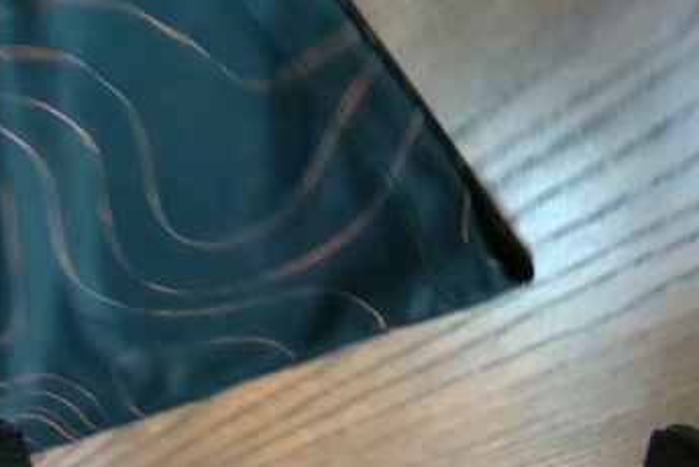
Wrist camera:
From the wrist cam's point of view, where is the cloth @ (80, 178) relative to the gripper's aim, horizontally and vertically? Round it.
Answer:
7 centimeters to the left, 0 centimeters up.
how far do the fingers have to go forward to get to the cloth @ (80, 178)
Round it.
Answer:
10 centimeters.
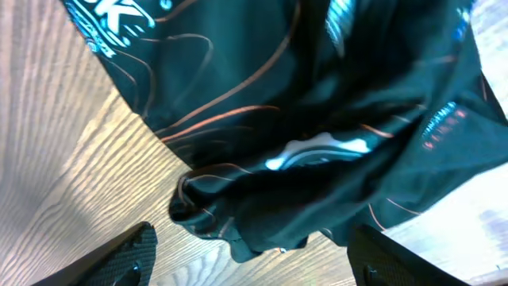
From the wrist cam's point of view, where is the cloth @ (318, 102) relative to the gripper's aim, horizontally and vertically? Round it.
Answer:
4 centimeters to the right, 3 centimeters up.
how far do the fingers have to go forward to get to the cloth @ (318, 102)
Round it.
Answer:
7 centimeters.
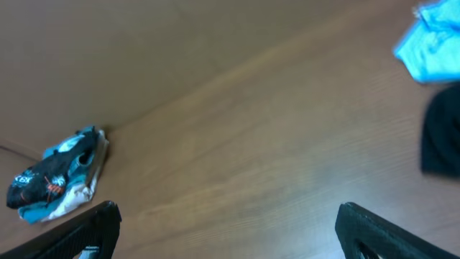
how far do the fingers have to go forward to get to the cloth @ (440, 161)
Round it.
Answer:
20 centimeters.
